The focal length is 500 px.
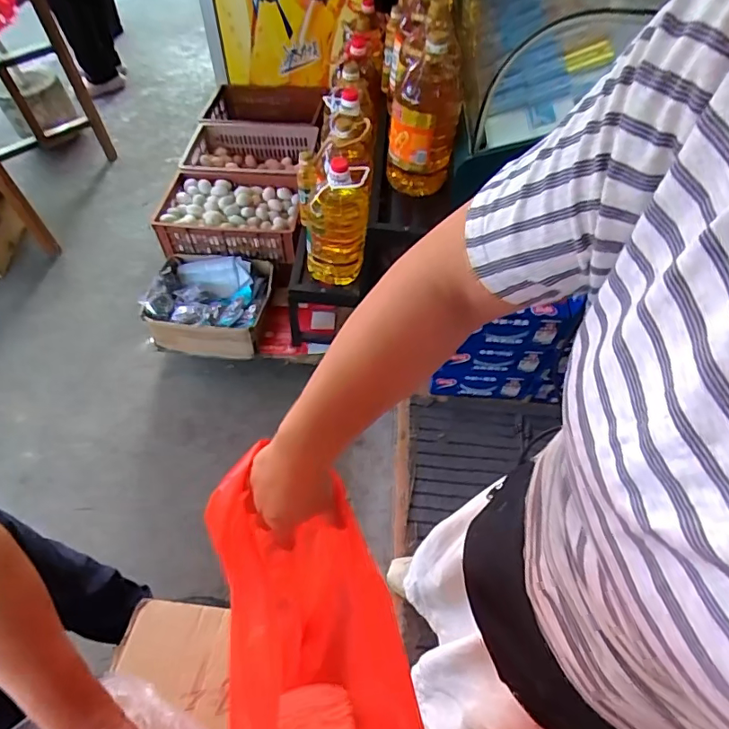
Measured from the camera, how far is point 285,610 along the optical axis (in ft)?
2.164

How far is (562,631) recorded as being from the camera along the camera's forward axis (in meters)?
0.389

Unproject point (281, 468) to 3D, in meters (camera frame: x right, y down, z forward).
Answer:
(-0.070, 0.088, 0.424)

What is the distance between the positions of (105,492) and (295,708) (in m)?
0.925

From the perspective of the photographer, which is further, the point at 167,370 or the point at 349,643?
the point at 167,370

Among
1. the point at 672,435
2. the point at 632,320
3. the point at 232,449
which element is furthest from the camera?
the point at 232,449

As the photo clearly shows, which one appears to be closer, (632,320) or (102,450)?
(632,320)

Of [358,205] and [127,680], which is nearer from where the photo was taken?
[127,680]

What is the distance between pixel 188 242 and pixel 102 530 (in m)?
0.893

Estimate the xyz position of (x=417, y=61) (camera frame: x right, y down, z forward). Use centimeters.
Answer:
(11.7, -66.3, 109.6)

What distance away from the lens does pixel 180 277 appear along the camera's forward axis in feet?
5.209

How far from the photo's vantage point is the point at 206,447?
1.495 m

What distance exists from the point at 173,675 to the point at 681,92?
0.768 meters

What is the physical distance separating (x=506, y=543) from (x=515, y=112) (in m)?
1.056

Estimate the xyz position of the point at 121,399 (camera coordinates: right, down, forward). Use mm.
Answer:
(-763, 109, 1575)

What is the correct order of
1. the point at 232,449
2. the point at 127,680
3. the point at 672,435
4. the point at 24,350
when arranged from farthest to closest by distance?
the point at 24,350 > the point at 232,449 > the point at 127,680 > the point at 672,435

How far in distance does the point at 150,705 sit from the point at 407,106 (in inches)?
45.84

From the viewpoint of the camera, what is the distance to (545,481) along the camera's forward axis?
428mm

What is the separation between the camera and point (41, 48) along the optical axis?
7.151 ft

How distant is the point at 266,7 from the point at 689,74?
2.341m

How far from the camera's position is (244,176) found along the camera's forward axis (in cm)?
173.6

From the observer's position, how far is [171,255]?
164.1cm

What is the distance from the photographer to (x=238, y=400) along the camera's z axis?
1.535m
